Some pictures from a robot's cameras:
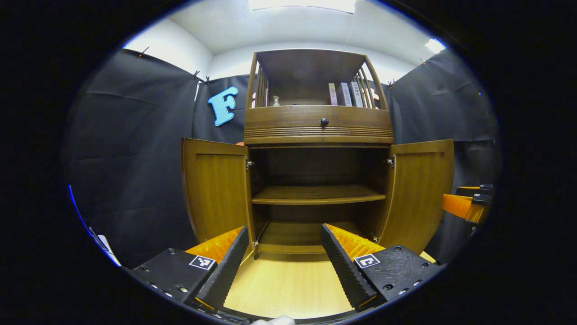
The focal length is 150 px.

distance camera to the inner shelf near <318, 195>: 56.2 centimetres
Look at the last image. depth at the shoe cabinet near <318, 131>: 46.1 centimetres
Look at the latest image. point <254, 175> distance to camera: 58.0 centimetres
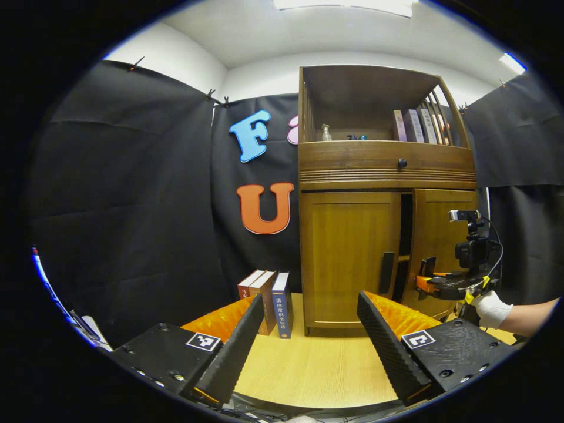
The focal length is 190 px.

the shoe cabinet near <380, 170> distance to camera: 44.2 centimetres
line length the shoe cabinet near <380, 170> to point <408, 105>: 61.5 centimetres
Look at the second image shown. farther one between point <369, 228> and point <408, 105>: point <408, 105>
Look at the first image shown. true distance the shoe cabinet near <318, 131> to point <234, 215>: 41.0 centimetres
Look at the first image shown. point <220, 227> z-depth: 32.0 centimetres
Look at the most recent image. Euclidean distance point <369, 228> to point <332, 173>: 19.6 centimetres
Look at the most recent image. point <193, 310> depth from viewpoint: 81.0 centimetres
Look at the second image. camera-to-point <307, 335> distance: 55.3 centimetres
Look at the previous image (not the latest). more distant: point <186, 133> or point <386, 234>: point <186, 133>
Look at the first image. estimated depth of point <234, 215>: 39.7 centimetres
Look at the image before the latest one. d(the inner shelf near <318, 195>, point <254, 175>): 27.3 centimetres
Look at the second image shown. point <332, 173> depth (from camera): 47.9 centimetres
